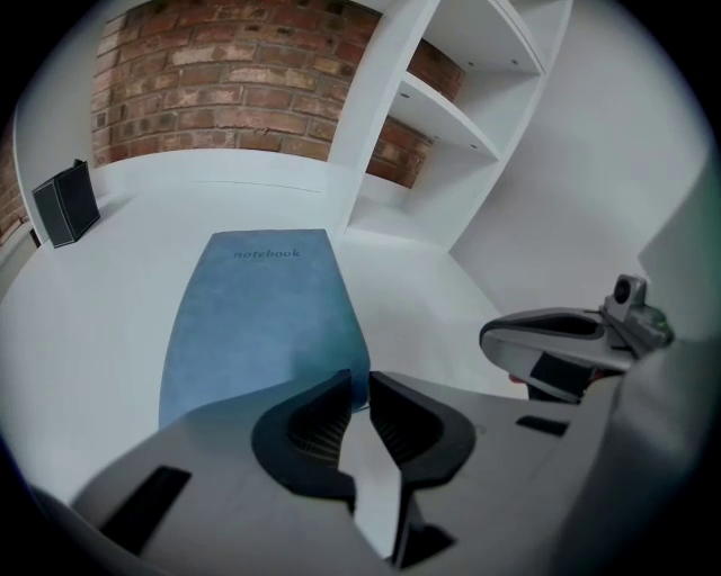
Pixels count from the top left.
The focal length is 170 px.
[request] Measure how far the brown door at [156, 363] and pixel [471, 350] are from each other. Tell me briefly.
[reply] I'd need a view that shows the brown door, and this one doesn't.
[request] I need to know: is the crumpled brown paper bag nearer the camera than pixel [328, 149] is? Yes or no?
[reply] I don't see any crumpled brown paper bag in this image.
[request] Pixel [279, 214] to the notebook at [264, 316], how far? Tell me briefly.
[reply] The estimated distance from the notebook at [264, 316] to pixel [279, 214] is 21.6 centimetres.
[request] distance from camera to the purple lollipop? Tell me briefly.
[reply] I can't find the purple lollipop in this picture.
